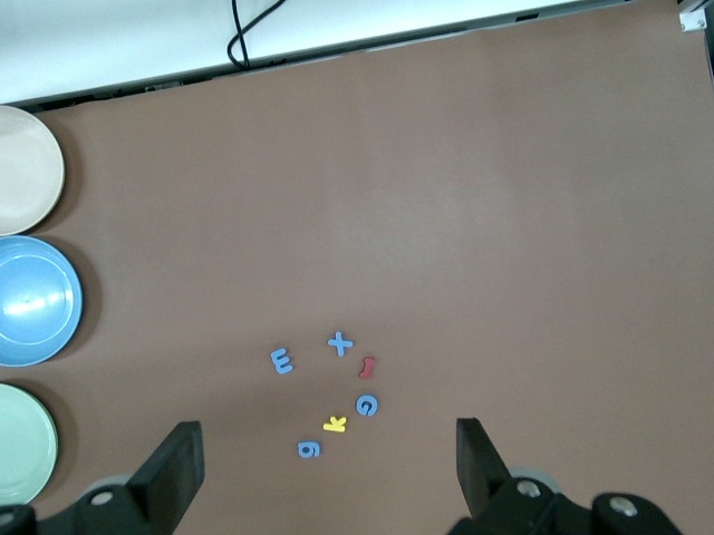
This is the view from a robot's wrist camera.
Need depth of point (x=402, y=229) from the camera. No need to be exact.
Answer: Point (x=402, y=229) sits about 67cm away.
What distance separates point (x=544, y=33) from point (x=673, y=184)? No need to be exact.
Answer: They're about 31cm apart.
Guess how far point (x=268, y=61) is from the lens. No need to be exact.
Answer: 68cm from the camera.
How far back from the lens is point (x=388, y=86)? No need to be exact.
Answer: Somewhere near 67cm.
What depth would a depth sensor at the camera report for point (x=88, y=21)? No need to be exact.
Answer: Somewhere near 67cm.
